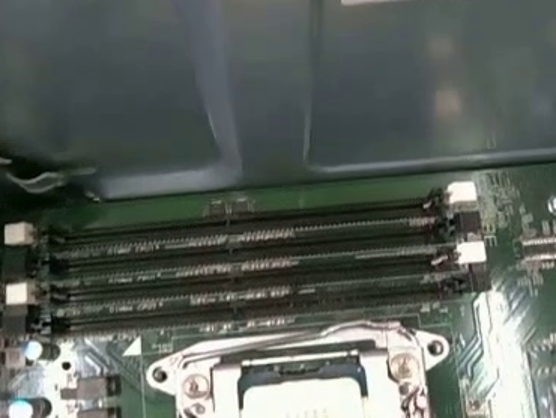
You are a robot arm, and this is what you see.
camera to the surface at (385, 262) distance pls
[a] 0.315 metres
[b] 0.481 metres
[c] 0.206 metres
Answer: c
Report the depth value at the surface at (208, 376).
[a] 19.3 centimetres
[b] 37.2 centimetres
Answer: a
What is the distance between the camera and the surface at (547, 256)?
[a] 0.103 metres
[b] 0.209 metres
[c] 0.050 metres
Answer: b
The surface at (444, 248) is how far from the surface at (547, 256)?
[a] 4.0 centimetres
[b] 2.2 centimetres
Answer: a
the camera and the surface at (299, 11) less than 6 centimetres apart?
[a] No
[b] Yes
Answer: a
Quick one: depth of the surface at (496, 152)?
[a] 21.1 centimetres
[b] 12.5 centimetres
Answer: a
